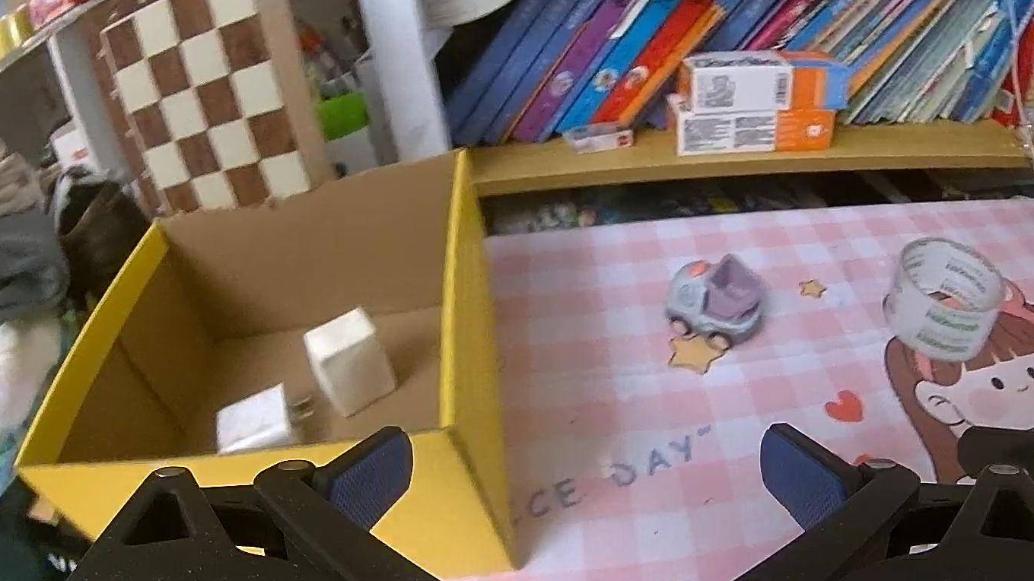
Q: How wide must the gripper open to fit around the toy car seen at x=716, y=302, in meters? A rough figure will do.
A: 0.06 m
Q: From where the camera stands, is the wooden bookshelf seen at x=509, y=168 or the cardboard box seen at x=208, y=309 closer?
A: The cardboard box
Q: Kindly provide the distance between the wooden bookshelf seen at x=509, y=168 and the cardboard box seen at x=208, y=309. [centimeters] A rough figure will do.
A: 28 cm
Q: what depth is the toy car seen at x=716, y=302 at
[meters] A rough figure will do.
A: 0.34 m
